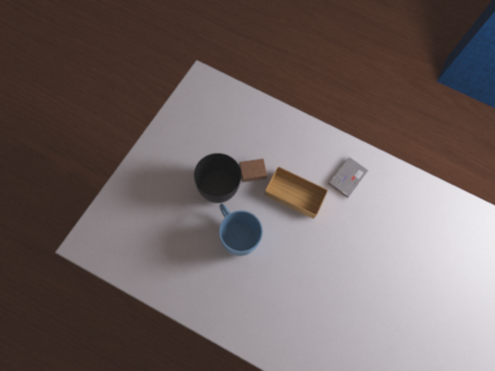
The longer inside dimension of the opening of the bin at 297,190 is 134 millimeters.
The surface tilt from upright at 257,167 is 90°.
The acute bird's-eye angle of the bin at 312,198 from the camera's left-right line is 26°.
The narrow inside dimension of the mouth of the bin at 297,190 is 71 millimeters.
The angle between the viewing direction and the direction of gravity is 21°.
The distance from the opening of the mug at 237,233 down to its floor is 71 millimeters.
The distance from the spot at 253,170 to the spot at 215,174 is 95 millimeters.
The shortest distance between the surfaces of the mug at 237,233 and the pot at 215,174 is 6 millimeters.
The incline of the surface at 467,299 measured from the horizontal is 0°.
